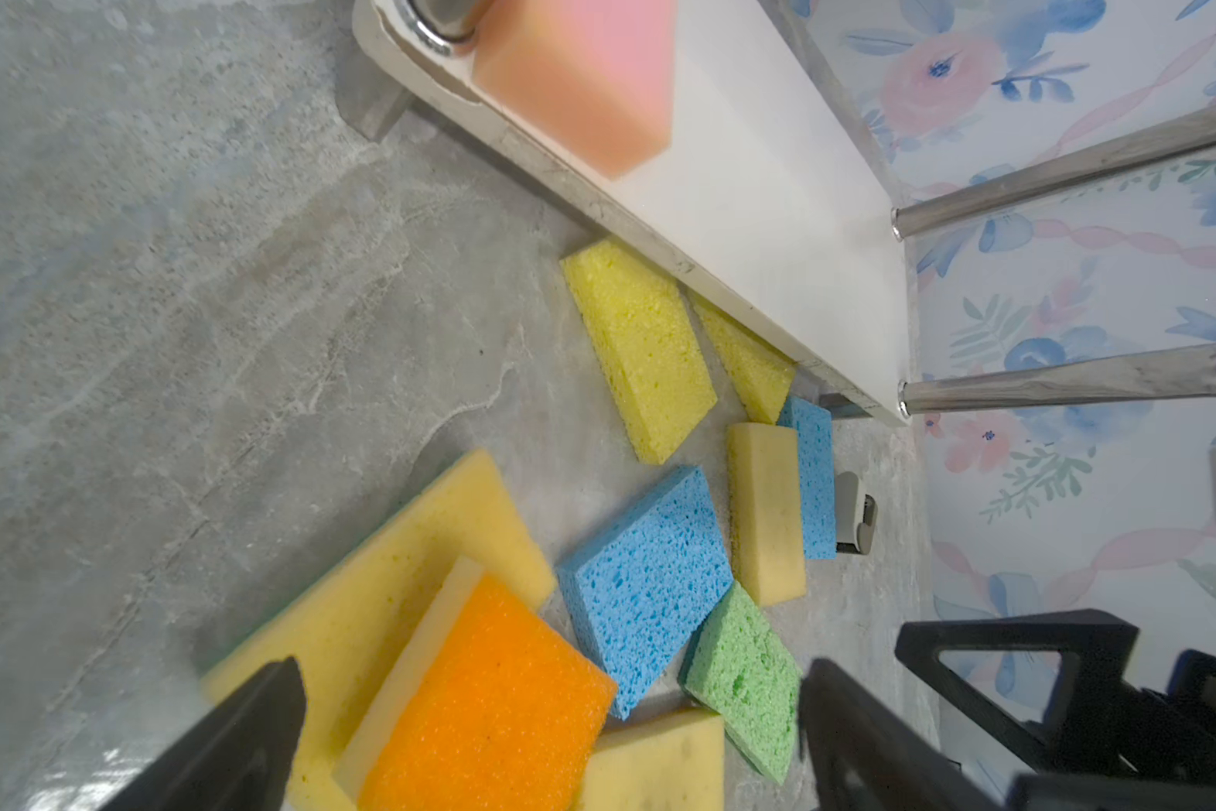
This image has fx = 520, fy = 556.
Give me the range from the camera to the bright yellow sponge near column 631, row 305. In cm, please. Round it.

It's about 29 centimeters away.

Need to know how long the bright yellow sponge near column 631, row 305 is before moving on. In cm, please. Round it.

12 centimeters end to end.

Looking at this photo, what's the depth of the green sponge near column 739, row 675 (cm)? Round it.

The camera is 32 centimeters from the green sponge near column 739, row 675.

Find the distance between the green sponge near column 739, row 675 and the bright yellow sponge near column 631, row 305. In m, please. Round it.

I'd say 0.22 meters.

